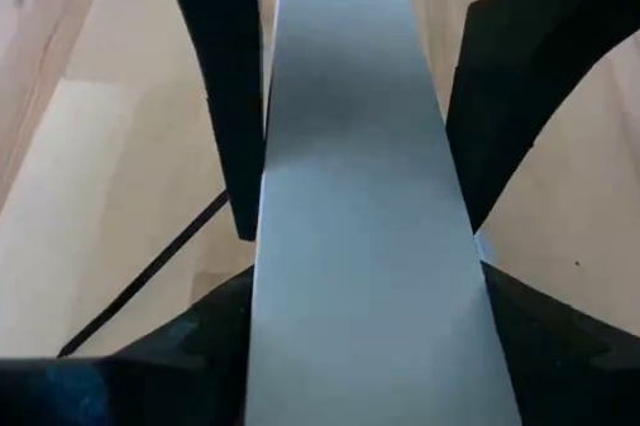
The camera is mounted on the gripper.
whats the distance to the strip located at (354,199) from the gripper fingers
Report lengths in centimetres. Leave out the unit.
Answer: 2.6
